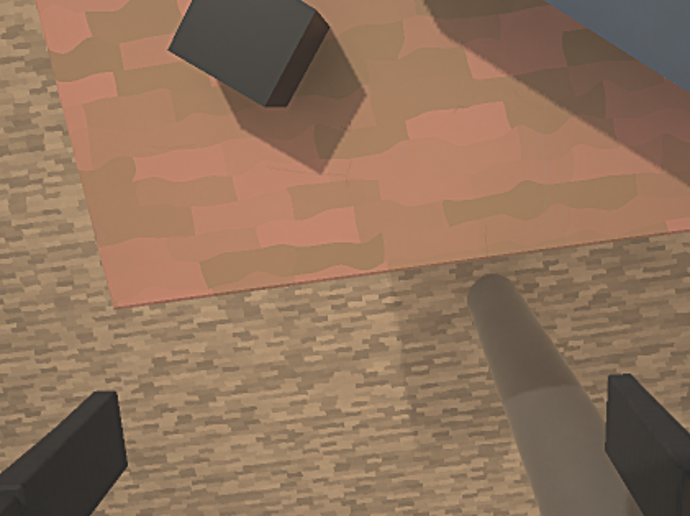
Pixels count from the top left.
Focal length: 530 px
Taking depth into account, point 392,413 and the block located at 249,33 are 87.4 cm apart.
Between point 177,244 and the block located at 249,33, the one that lies farther from the camera is point 177,244.
The range from the camera to point 441,87 is 21.5 cm.
